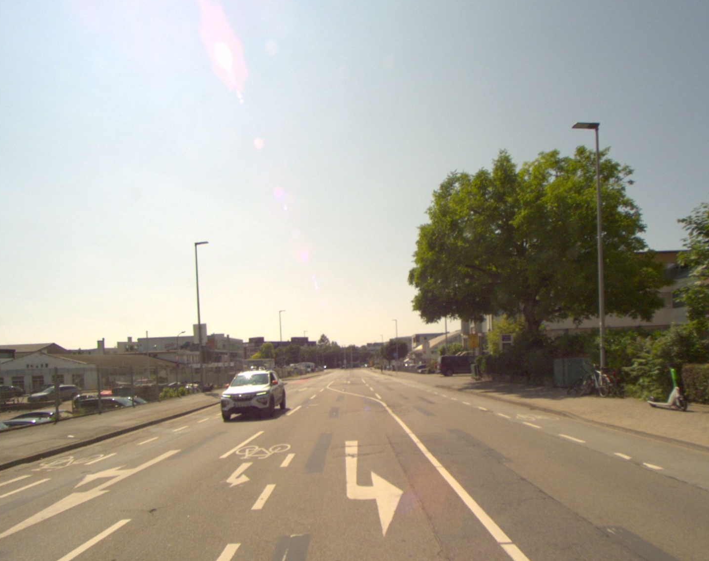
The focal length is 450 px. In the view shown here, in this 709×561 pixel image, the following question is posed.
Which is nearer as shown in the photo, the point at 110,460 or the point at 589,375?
the point at 110,460

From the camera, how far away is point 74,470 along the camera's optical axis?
788 centimetres

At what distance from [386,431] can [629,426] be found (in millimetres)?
5698

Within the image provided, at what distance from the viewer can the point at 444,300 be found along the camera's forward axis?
2517 centimetres

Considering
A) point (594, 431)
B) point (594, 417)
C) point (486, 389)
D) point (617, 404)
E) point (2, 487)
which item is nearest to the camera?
point (2, 487)

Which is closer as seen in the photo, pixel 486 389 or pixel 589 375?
pixel 589 375

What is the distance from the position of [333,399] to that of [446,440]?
38.3 feet

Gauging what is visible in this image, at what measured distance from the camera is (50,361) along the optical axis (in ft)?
205

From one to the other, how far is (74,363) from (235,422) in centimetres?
6144

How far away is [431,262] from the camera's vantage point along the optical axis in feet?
76.2

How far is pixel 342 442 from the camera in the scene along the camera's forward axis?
903 centimetres

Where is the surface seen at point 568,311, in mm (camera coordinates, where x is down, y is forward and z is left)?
(1819, 25315, -11997)

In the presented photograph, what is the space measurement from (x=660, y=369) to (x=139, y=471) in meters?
13.2

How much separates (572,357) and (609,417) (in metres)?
7.54

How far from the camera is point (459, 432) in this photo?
33.2 ft

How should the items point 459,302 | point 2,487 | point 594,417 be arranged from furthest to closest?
point 459,302 > point 594,417 > point 2,487

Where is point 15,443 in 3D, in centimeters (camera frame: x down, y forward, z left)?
(386, 1005, 808)

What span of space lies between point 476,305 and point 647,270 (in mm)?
8412

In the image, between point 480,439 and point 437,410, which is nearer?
point 480,439

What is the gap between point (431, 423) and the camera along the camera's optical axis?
38.3 ft

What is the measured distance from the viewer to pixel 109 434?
11.6 m

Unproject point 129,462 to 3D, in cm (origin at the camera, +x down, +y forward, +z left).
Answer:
(353, 823, 440)

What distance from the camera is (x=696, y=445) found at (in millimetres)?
7628
